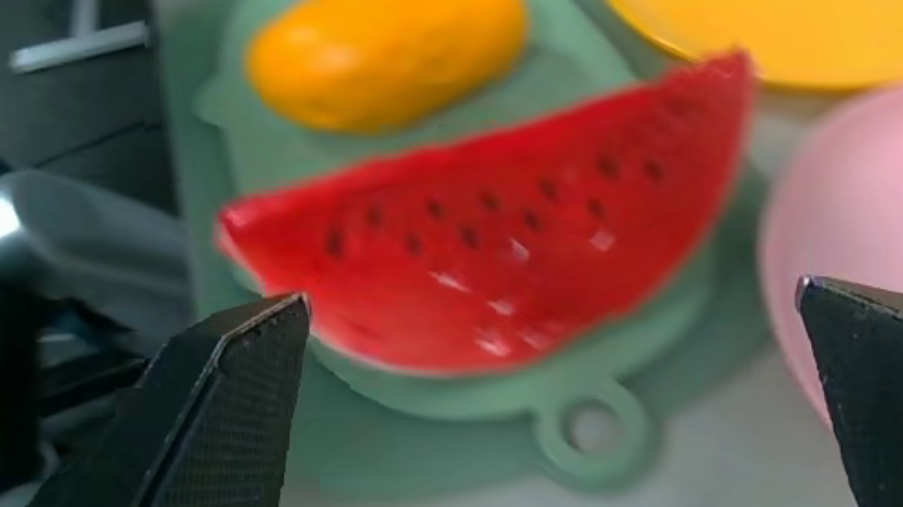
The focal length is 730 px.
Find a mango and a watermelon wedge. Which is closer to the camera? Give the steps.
Mango: pixel (409, 33), depth ≈ 27.3 cm
Watermelon wedge: pixel (466, 257), depth ≈ 21.1 cm
Depths: 21.1 < 27.3
Closer: watermelon wedge
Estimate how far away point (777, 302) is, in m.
0.235
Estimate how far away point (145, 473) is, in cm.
5.9
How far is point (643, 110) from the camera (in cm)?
21.6
